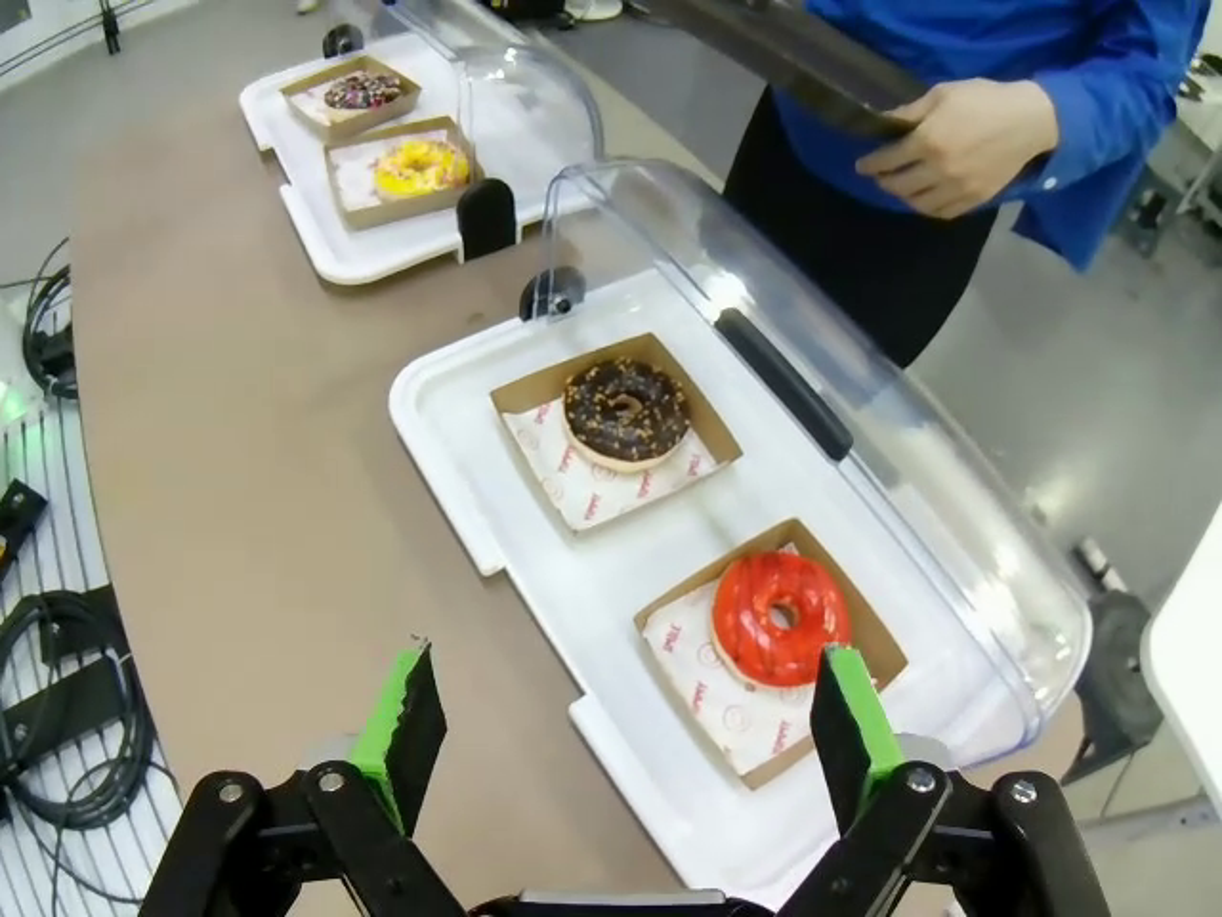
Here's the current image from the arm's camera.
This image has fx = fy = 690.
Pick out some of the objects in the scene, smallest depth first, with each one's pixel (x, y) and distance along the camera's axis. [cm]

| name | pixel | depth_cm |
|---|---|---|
| clear plastic lid | [617, 228] | 38.7 |
| brown cardboard box | [883, 656] | 43.2 |
| red frosted donut | [774, 616] | 44.5 |
| coiled black cable | [107, 791] | 44.7 |
| white plastic tray | [585, 593] | 45.3 |
| chocolate donut | [623, 413] | 50.1 |
| brown cardboard box | [543, 386] | 51.4 |
| clear plastic lid | [524, 109] | 53.4 |
| white plastic tray | [512, 148] | 56.7 |
| brown cardboard box | [365, 218] | 59.1 |
| yellow frosted donut | [424, 167] | 62.3 |
| brown cardboard box | [342, 125] | 66.3 |
| coiled black cable | [42, 298] | 66.5 |
| chocolate donut | [358, 90] | 67.8 |

